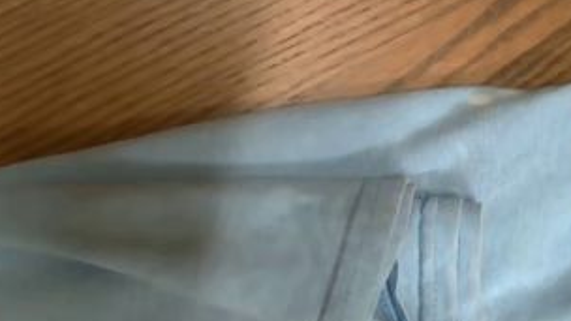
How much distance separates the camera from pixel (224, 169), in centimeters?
24.2
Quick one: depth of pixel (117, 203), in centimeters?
22.9
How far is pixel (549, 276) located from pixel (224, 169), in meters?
0.144
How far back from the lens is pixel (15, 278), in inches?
9.1
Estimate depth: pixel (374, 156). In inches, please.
9.7
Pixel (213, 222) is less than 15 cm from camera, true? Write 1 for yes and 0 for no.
0
